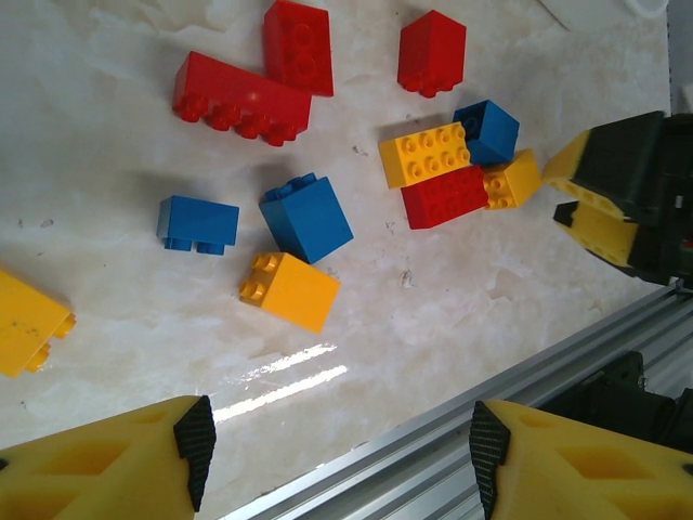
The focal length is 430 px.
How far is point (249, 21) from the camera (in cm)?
23.8
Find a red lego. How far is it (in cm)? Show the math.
Pixel: (220, 92)
Opposite edges: (232, 125), (252, 74)
Size in pixels = sqrt((252 - 232)**2 + (125 - 74)**2) = 55 px
Real size ~ 2.7 cm
Depth = focal length * real size / size in pixels = 430 * 2.7 / 55 = 21.1 cm
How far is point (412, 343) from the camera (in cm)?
31.1
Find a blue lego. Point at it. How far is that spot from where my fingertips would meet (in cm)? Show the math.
Where the fingertips would meet: pixel (343, 419), depth ~ 9.4 cm
Blue lego: pixel (301, 211), depth ~ 22.5 cm
Ahead = object depth - fingertip depth = 22.5 - 9.4 = 13.1 cm
Right of the fingertips ~ -2.1 cm
Down from the fingertips ~ -6.2 cm
Total distance = sqrt(ahead**2 + right**2 + down**2) = sqrt(13.1**2 + (-2.1)**2 + (-6.2)**2) = 14.6 cm
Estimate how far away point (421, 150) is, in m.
0.28
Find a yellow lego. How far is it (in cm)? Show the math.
Pixel: (285, 286)
Opposite edges: (252, 272), (330, 305)
Size in pixels = sqrt((330 - 252)**2 + (305 - 272)**2) = 85 px
Real size ~ 4.6 cm
Depth = focal length * real size / size in pixels = 430 * 4.6 / 85 = 23.3 cm
